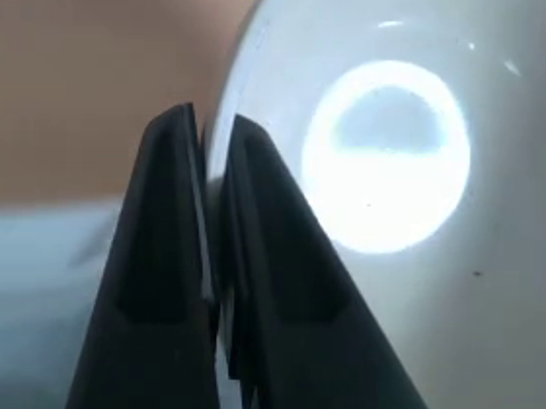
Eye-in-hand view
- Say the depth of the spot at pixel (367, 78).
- Its depth is about 0.176 m.
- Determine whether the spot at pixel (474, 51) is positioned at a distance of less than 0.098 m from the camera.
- No.
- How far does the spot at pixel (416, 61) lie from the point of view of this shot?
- Somewhere near 0.178 m.
